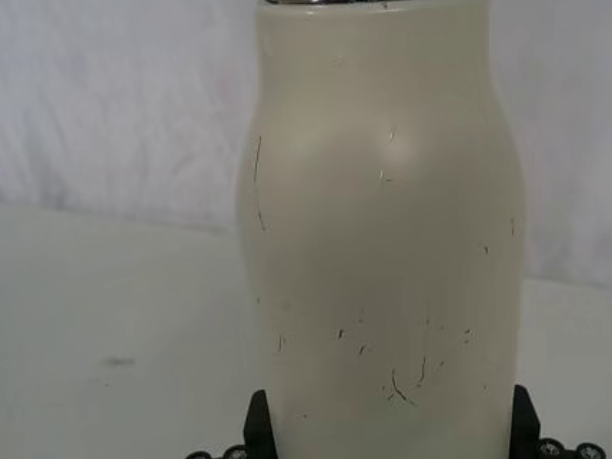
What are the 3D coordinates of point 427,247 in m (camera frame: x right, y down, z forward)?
(0.024, 0.003, 0.108)

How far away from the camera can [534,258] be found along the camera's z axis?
455 mm

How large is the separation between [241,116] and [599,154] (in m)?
0.30

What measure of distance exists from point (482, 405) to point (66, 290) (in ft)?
1.24

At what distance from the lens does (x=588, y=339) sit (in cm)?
32.1

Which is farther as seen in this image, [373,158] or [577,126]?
[577,126]

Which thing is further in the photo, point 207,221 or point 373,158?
point 207,221

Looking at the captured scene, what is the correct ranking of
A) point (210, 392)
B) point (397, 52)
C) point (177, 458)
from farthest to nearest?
point (210, 392)
point (177, 458)
point (397, 52)

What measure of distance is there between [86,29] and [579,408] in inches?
20.50

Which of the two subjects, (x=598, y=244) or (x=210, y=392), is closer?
(x=210, y=392)

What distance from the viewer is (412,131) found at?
10.2 centimetres

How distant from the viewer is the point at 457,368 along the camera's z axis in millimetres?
123

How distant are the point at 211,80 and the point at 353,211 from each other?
1.430 feet

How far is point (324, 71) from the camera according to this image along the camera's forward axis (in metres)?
0.10

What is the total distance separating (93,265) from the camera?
0.47m

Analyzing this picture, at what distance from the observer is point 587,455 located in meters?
0.14

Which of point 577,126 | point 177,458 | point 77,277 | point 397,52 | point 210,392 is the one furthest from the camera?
point 77,277

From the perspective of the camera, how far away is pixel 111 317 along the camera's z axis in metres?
0.40

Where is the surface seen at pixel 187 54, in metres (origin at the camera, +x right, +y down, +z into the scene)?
(-0.104, -0.155, 0.511)

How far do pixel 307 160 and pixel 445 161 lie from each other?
1.03 inches

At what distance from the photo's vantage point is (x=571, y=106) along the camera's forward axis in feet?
1.29

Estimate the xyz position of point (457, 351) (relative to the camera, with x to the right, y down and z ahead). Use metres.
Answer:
(0.033, 0.027, 0.121)

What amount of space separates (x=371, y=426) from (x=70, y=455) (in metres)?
0.22
